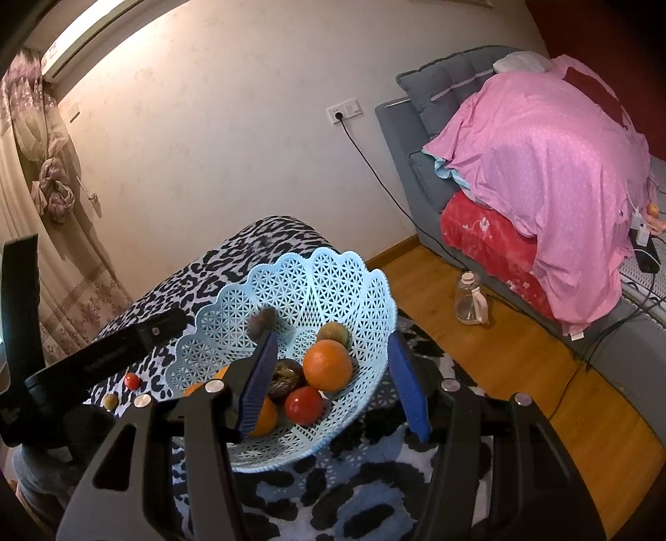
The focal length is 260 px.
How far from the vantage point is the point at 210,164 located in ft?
3.456

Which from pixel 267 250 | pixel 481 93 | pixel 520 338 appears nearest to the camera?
pixel 267 250

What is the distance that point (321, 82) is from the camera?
40.27 inches

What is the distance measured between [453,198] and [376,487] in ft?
3.943

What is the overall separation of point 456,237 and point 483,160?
15.61 inches

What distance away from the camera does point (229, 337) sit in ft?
0.845

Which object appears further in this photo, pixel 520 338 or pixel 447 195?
pixel 447 195

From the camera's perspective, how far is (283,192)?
1.210 metres

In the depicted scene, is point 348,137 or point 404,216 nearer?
point 348,137

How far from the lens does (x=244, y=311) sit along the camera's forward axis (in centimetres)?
27.2

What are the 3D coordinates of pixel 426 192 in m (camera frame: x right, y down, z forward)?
(0.486, -0.405, 1.192)

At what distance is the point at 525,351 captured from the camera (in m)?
0.719

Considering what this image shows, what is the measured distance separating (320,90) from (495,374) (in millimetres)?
1462

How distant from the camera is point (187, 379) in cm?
20.2

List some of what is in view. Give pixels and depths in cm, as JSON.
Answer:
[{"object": "pale-blue lattice plastic basket", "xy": [341, 275], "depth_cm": 23.9}]

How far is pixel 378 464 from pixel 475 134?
1168 mm

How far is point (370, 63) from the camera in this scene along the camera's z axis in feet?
3.370

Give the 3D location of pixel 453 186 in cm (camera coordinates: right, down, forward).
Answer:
(57.8, -40.3, 104.9)
